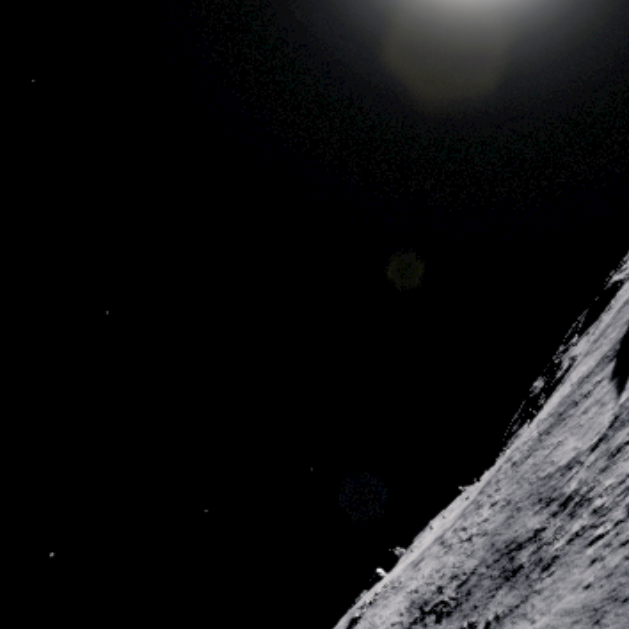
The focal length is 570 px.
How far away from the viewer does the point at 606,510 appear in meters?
16.4

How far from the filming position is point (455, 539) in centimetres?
4247

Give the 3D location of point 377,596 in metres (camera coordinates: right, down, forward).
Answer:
(7.14, 30.96, 59.09)

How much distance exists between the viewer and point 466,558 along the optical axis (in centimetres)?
3382

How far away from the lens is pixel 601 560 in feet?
45.5

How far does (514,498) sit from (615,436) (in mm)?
13864

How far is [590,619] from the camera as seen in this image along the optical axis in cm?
1201

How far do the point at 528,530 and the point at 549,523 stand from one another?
3.07m

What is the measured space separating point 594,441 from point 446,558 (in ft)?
60.3

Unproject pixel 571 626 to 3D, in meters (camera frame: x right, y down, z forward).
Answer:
(6.47, 7.84, 12.86)

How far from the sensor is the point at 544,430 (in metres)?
41.8

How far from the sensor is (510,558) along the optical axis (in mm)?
25631

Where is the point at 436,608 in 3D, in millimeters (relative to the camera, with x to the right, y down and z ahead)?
(7449, 17822, 32080)

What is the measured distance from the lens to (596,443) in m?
25.5

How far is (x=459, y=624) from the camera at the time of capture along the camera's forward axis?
26060 millimetres

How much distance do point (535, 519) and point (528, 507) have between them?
9.93ft

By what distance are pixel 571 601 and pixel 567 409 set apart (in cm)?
2832
